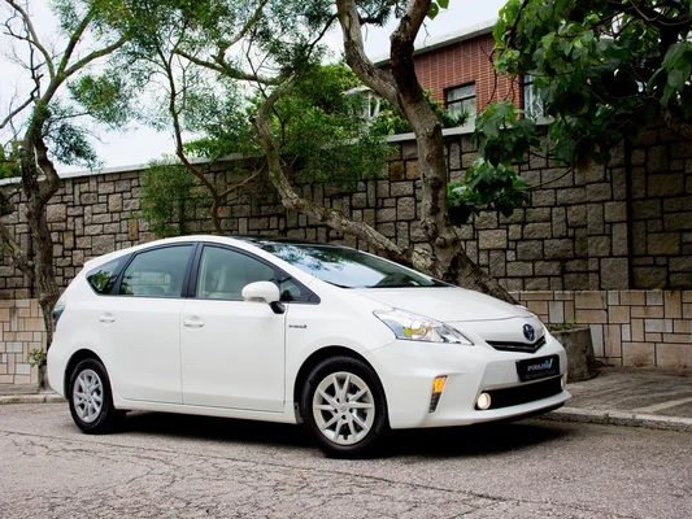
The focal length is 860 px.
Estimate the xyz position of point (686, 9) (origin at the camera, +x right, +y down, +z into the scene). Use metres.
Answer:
(3.13, -2.30, 7.88)

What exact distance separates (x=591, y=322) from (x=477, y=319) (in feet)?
17.6

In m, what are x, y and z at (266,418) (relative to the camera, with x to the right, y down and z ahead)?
(-0.57, 1.14, 6.18)

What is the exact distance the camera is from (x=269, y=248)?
22.2 ft

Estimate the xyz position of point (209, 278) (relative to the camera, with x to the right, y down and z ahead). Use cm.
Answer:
(-108, 15, 686)

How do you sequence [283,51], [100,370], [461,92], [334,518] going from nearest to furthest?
[334,518], [100,370], [283,51], [461,92]

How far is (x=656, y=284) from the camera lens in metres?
10.5

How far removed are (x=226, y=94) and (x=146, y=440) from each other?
21.3 ft

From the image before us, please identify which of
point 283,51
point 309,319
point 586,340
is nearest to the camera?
point 309,319

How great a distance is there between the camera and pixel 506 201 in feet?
32.3

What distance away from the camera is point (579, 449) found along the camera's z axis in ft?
19.2

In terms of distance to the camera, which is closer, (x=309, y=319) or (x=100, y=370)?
(x=309, y=319)

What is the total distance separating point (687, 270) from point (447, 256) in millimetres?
3128

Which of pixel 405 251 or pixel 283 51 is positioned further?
pixel 283 51

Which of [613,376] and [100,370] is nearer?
[100,370]

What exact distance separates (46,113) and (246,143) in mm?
3188

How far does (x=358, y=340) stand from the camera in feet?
18.6

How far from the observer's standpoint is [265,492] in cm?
492

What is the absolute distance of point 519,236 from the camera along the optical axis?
11471mm

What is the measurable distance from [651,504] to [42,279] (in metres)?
11.5

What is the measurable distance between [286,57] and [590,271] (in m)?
5.05

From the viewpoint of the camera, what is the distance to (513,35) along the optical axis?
8.92 meters

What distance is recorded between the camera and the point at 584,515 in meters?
4.18
